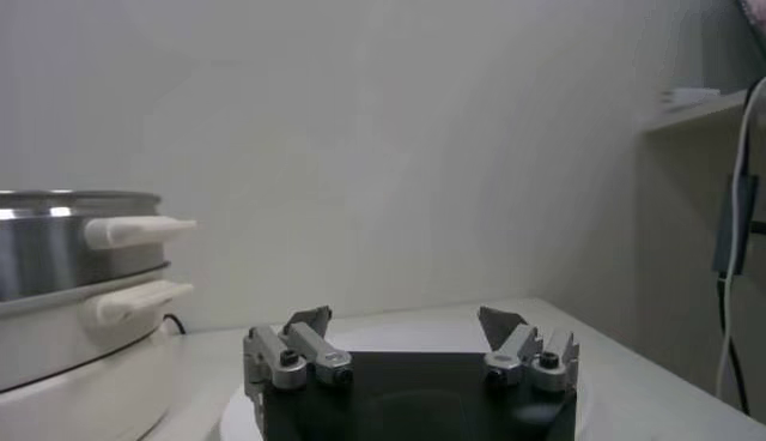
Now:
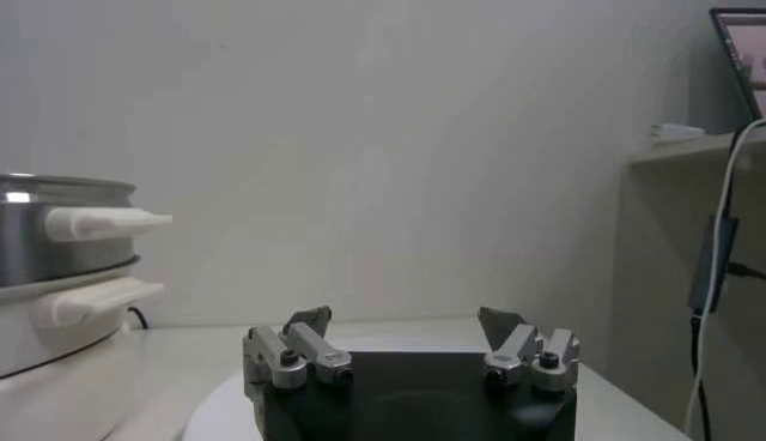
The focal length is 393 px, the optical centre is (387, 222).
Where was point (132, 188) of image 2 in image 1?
[158, 199]
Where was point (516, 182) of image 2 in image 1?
[527, 162]
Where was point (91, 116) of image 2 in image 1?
[116, 137]
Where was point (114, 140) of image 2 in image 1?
[138, 157]
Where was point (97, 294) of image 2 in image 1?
[134, 294]
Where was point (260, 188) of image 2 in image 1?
[277, 190]
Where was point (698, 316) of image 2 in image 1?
[723, 280]
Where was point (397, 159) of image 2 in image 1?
[407, 150]
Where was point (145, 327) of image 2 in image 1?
[183, 333]
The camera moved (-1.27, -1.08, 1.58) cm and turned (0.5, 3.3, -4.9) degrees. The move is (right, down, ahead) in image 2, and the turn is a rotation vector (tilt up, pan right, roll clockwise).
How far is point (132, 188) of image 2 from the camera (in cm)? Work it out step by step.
Same point in image 1: (158, 199)
Lens distortion: small
Without the rotation = (158, 199) rotated by (-0.5, -3.3, 4.9) degrees = (130, 181)
Shift in y = 181 − 188 = -7 px, too small to triangulate
Depth ≈ 38.3 cm
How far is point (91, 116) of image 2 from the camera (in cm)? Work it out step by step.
Same point in image 1: (116, 137)
Lens distortion: small
Without the rotation = (116, 137) rotated by (-0.5, -3.3, 4.9) degrees = (90, 112)
Shift in y = 112 − 116 = -4 px, too small to triangulate
Depth ≈ 63.2 cm
